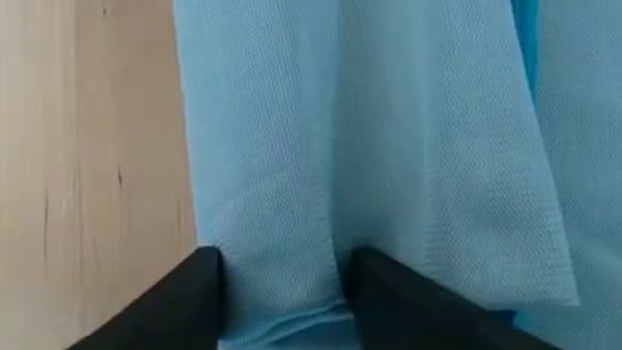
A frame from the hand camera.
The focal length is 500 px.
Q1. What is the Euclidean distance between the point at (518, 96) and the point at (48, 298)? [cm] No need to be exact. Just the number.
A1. 12

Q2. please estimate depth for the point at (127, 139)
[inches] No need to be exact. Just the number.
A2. 5

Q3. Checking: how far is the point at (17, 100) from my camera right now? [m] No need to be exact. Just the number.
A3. 0.12

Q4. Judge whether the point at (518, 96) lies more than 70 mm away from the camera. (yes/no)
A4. yes

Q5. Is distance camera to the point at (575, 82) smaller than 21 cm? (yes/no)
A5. yes

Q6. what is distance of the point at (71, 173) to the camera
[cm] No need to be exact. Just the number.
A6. 12

